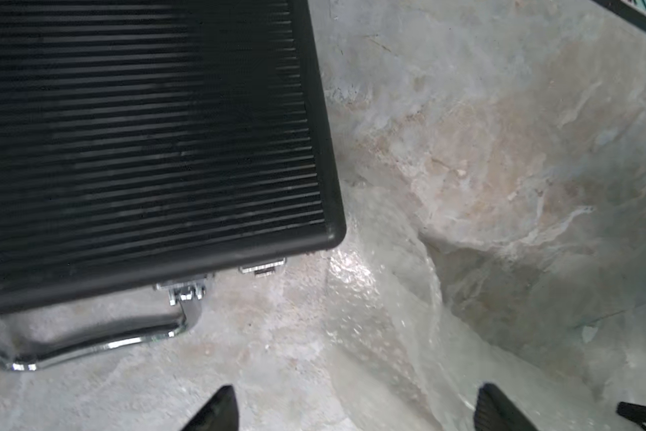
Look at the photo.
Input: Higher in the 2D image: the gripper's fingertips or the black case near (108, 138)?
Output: The black case near (108, 138).
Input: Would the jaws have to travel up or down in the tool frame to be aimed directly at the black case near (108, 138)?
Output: Up.
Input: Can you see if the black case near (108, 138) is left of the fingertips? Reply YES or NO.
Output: YES.
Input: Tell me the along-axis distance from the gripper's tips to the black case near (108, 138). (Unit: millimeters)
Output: 109 millimeters.
